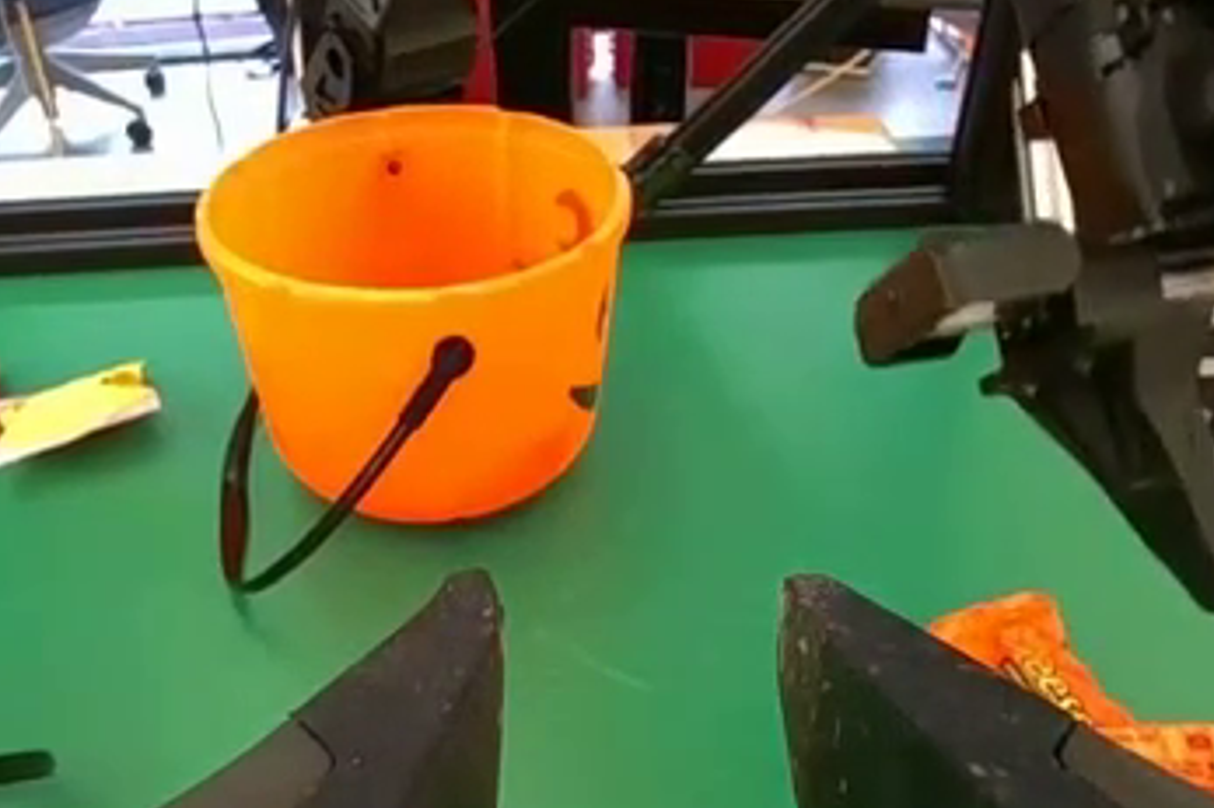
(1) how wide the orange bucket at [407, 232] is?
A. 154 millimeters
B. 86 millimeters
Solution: A. 154 millimeters
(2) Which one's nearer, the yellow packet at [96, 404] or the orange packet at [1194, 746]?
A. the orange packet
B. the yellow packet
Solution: A. the orange packet
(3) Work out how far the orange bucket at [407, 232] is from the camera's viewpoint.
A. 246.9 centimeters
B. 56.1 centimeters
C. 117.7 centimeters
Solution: B. 56.1 centimeters
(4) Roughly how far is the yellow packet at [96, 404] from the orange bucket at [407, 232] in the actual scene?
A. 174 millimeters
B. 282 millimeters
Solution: A. 174 millimeters
